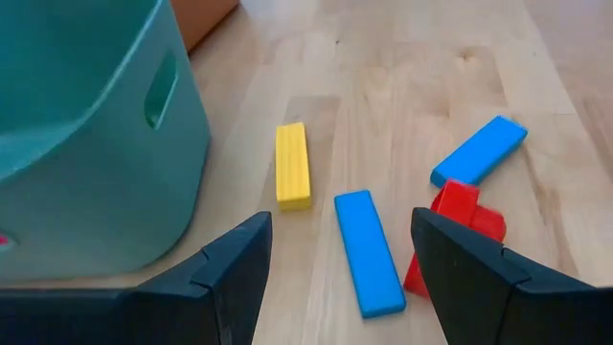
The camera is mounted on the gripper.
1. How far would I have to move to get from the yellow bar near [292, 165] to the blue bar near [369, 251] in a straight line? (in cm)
8 cm
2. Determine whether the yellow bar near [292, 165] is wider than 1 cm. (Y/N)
Y
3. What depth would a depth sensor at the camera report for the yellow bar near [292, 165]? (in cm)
23 cm
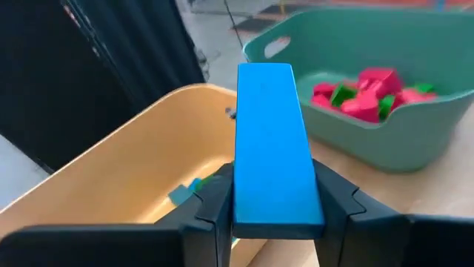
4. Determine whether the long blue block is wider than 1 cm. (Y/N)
Y
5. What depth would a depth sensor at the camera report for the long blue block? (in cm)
9 cm
